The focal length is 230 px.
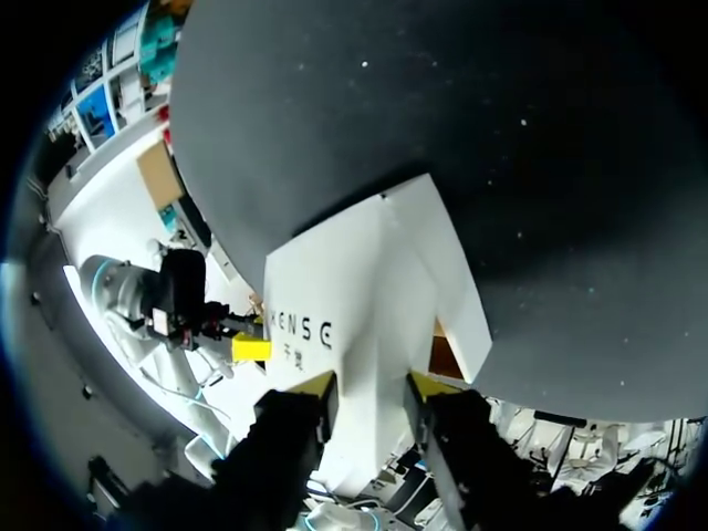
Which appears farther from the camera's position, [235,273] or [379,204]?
[235,273]

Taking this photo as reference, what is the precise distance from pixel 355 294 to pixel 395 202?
4.8cm

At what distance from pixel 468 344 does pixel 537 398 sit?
0.14m

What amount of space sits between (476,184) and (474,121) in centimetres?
3.3

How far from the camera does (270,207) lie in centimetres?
24.8

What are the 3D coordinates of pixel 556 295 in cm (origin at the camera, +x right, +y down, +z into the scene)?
(11.1, 0.7, 10.4)

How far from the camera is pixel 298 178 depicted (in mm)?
182

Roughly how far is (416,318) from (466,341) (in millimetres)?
51

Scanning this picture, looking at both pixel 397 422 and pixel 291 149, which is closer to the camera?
pixel 397 422

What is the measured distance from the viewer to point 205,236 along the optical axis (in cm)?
101.8

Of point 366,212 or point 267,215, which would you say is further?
point 267,215

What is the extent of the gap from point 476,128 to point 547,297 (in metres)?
0.10

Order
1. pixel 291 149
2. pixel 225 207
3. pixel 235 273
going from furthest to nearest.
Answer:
pixel 235 273
pixel 225 207
pixel 291 149

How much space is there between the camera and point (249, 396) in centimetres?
288.9

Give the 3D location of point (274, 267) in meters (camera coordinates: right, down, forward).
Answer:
(-0.090, -0.016, 0.206)

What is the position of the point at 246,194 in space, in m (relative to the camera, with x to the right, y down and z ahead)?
(-0.170, -0.123, 0.269)

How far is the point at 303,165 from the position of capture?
0.547ft

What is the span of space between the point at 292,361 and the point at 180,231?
1.73 metres

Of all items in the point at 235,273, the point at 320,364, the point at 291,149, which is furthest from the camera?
the point at 235,273

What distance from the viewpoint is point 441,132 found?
0.09 m

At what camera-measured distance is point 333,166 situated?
0.15m

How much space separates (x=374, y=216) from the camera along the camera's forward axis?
0.346 ft

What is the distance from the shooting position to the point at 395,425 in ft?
0.36
